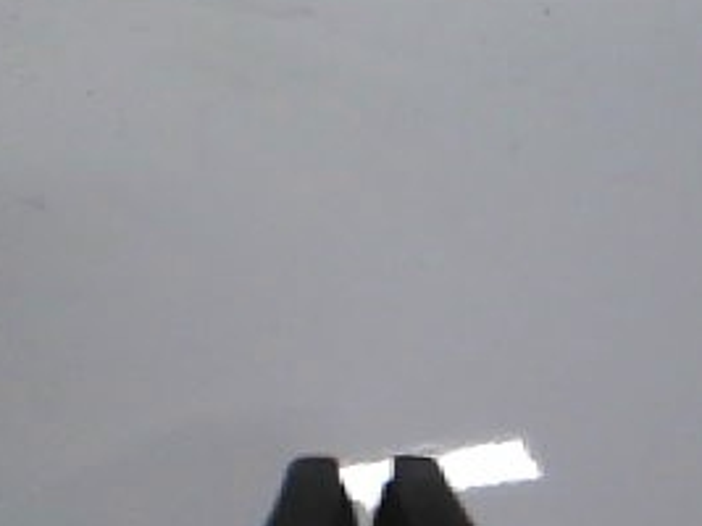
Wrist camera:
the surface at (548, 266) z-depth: 7 inches
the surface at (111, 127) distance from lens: 7 inches
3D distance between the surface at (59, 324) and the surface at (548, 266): 3 inches
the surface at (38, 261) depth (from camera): 7 inches
